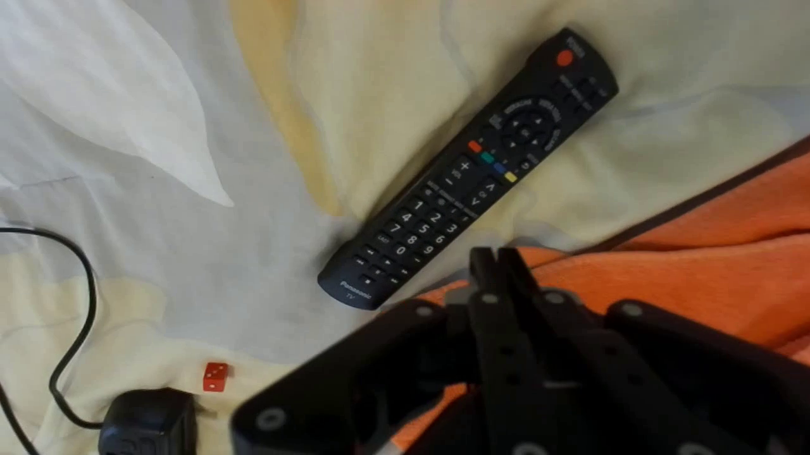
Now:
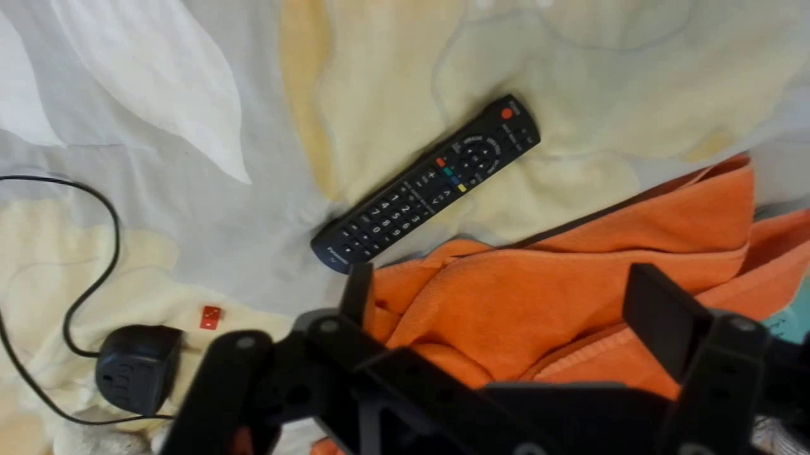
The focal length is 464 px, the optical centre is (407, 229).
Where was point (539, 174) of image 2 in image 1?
[622, 138]
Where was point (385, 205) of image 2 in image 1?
[406, 217]
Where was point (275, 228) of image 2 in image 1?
[273, 259]
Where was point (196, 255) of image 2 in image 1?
[186, 302]
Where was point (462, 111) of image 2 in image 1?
[491, 62]
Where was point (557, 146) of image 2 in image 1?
[645, 92]
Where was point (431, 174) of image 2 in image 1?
[465, 165]
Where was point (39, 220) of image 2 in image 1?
[11, 278]
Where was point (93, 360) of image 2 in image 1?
[98, 434]
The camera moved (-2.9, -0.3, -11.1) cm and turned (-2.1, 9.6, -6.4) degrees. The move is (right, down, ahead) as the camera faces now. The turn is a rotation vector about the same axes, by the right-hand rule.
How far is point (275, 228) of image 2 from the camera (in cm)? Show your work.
In image 1: (273, 259)
Lens distortion: small
Without the rotation = (273, 259) rotated by (2.1, -9.6, 6.4) degrees = (182, 223)
Parallax in x = 182 - 275 = -93 px
Pixels from centre = 182 - 407 = -225 px
Depth = (focal length * move right - pixels from centre * move ahead) / parallax = (464 * (-2.9) - (-225) * (-11.1)) / (-93) = (-1345.6 - 2497.5) / (-93) = -3843.1 / (-93) = 41.3 cm
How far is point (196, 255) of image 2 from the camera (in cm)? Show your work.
In image 1: (186, 302)
Lens distortion: small
Without the rotation = (186, 302) rotated by (2.1, -9.6, 6.4) degrees = (76, 259)
Parallax in x = 76 - 196 = -120 px
Pixels from centre = 76 - 407 = -331 px
Depth = (focal length * move right - pixels from centre * move ahead) / parallax = (464 * (-2.9) - (-331) * (-11.1)) / (-120) = (-1345.6 - 3674.1) / (-120) = -5019.7 / (-120) = 41.8 cm
